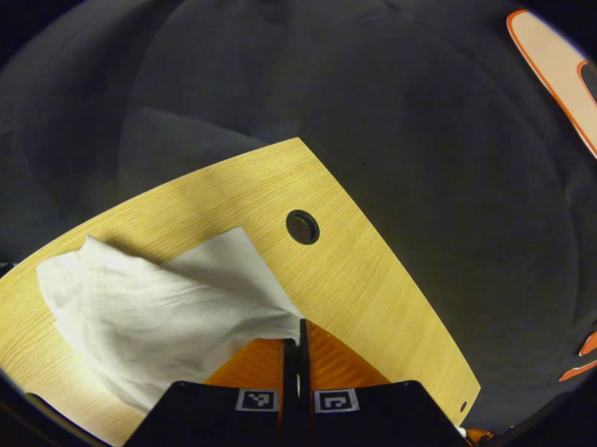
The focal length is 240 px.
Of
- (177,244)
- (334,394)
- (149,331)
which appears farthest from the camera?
(177,244)

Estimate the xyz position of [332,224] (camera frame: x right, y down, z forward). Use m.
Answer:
(0.054, 0.001, 0.373)

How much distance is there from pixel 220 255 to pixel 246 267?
1.34 inches

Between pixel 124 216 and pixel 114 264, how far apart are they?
73 millimetres

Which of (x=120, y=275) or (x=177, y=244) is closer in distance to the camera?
(x=120, y=275)

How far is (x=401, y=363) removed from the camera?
12.13 inches

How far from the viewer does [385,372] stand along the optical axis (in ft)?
0.934

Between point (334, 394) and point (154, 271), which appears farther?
point (154, 271)

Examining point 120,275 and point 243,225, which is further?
point 243,225

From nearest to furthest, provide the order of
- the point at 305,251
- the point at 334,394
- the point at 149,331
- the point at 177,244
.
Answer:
the point at 334,394
the point at 149,331
the point at 177,244
the point at 305,251

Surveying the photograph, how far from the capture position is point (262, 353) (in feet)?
0.334

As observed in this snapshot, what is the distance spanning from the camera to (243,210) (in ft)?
0.999

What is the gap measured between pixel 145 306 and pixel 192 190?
0.173 m

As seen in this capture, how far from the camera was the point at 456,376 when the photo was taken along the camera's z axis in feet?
1.033

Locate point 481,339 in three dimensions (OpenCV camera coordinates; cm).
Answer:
(35.1, 25.1, 29.7)

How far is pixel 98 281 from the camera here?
158mm

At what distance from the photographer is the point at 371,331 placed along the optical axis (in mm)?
312

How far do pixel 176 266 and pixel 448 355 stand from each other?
53.3cm

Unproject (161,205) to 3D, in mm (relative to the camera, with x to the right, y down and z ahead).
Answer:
(-162, -25, 246)

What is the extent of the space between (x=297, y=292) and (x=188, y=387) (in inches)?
9.09

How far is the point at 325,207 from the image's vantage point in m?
0.383

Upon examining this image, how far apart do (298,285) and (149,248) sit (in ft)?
0.611

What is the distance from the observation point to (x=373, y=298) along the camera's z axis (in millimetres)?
343
